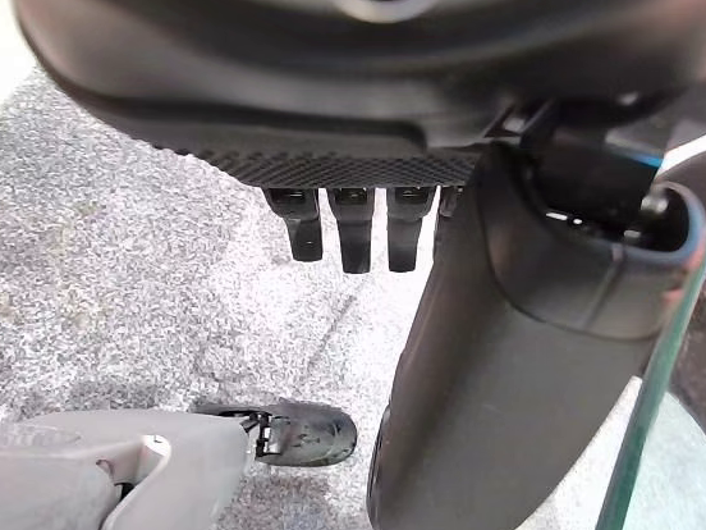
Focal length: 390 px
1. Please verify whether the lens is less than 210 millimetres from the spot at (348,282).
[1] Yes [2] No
[2]
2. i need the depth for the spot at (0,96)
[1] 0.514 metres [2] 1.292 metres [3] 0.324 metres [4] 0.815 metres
[1]
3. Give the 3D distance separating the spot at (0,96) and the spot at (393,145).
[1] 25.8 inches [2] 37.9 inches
[1]
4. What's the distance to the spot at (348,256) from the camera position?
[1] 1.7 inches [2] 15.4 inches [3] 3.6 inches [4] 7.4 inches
[4]
